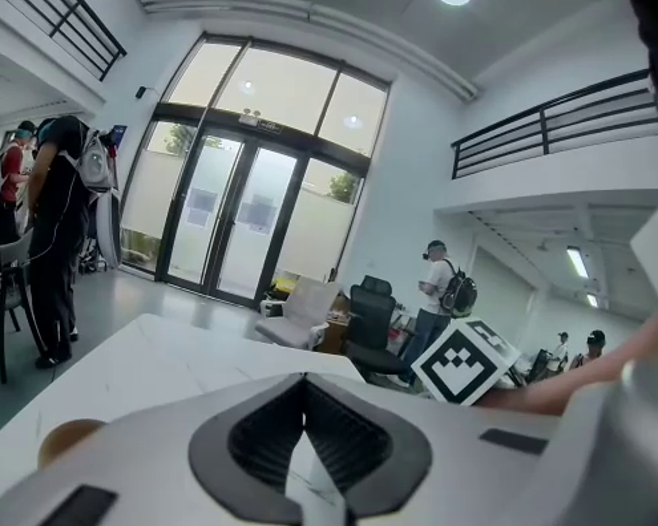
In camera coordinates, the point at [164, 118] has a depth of 2.18 meters.
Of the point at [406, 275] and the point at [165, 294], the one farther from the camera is the point at [406, 275].
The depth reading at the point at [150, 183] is 2.26 meters.
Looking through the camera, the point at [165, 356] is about 0.34 meters away.
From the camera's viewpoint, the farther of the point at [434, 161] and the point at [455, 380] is the point at [434, 161].
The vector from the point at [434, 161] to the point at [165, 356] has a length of 3.95 meters.
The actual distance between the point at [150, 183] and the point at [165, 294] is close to 1.74 meters.
